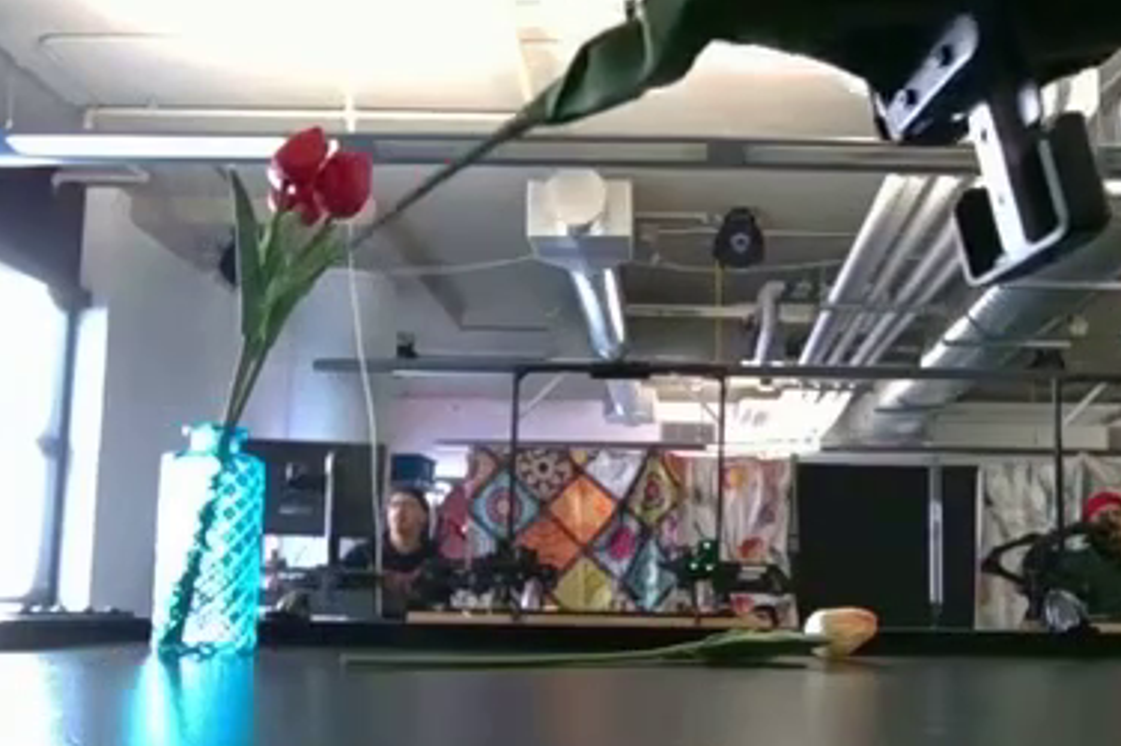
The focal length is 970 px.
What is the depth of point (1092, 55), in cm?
32.1
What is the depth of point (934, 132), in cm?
35.9
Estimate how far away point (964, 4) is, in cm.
25.9
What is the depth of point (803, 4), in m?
0.266
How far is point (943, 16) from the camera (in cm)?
26.6
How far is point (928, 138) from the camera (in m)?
0.364
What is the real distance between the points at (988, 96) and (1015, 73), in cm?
1.0
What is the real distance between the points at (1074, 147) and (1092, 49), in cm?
7.4
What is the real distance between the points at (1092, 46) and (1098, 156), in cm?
6.7
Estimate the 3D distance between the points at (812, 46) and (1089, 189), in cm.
9.0
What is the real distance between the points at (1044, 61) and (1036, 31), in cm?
4.0
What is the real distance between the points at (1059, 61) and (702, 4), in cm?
13.1
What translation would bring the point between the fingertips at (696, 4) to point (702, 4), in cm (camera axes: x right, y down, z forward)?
0.2, 0.3, -0.6
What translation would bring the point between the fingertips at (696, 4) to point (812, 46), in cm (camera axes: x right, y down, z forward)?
3.4, 0.7, 1.0
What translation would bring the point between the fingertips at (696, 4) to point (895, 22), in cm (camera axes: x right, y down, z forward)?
5.6, 0.7, -0.5
